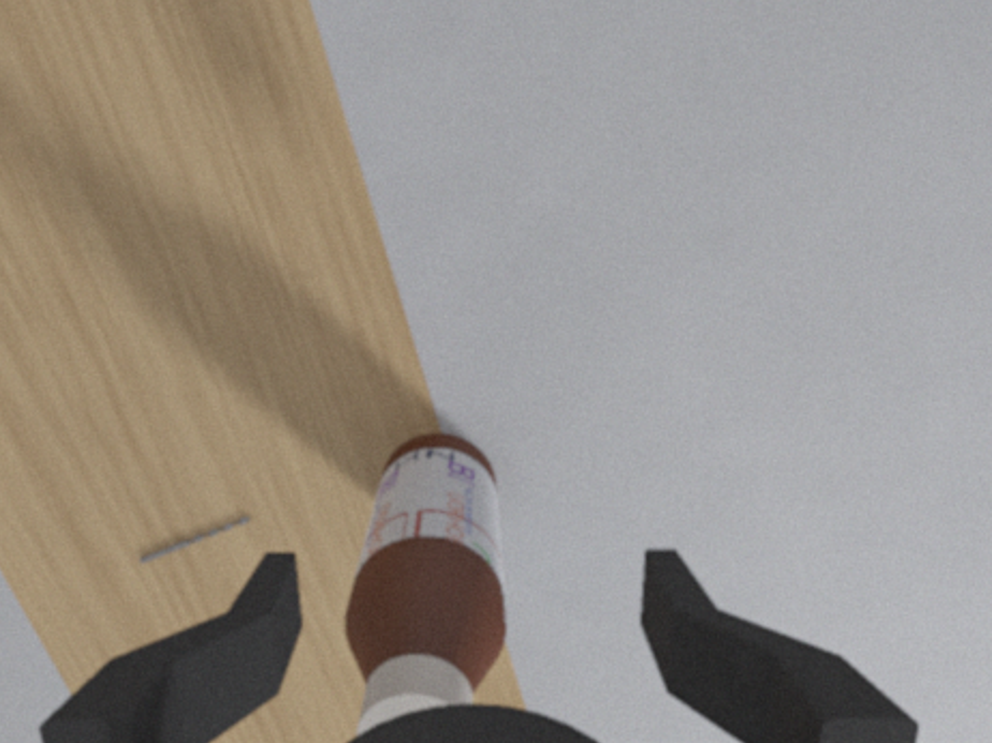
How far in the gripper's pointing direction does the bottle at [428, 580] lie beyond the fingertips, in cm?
It's 1.9 centimeters.
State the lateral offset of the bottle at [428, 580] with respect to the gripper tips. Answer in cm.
Roughly 1.2 centimeters to the left for the bottle at [428, 580].
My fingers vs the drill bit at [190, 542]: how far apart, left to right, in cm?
It's 12.8 centimeters to the left.
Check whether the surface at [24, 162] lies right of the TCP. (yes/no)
no
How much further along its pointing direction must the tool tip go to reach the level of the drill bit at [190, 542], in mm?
115 millimeters from the fingertips.
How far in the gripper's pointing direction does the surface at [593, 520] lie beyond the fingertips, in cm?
Estimated 11.6 centimeters.
